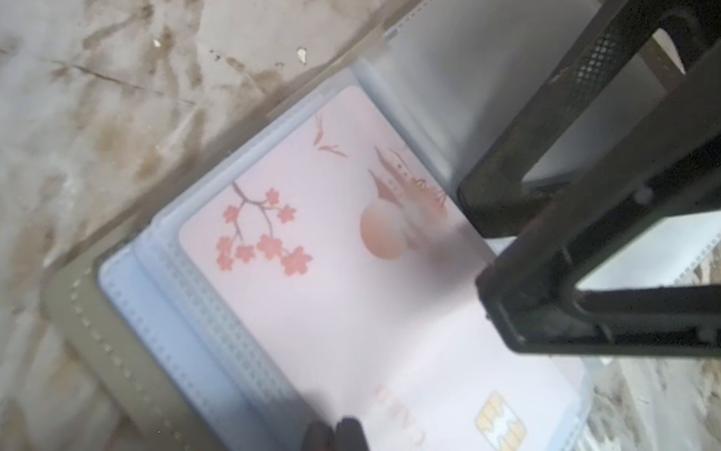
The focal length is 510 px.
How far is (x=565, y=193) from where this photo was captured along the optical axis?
3.51 inches

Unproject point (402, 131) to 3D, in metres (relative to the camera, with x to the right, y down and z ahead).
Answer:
(0.011, -0.023, 0.133)

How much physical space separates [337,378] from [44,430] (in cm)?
5.4

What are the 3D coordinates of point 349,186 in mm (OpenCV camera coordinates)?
(-3, -9, 119)

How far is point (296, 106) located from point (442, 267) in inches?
1.97

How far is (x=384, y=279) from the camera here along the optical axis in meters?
0.117

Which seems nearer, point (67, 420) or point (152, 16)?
point (67, 420)

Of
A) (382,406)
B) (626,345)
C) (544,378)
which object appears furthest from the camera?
(544,378)

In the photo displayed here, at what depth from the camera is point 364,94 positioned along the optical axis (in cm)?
12.6

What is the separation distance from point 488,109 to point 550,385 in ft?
0.230

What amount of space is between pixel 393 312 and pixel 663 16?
85 mm

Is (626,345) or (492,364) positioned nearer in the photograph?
(626,345)

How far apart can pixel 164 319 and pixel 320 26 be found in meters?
0.079

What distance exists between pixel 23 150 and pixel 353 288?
0.073 meters

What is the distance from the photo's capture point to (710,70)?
75 millimetres

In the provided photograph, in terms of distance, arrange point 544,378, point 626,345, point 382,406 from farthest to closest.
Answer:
point 544,378 → point 382,406 → point 626,345

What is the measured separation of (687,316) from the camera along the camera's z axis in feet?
0.285

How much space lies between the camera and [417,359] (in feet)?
0.383

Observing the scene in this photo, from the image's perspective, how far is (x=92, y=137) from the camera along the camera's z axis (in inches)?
4.05

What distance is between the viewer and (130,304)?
98mm

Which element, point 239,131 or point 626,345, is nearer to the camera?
point 626,345

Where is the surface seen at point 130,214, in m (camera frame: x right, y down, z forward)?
(-0.048, -0.002, 0.103)

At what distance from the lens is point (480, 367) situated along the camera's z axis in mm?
123
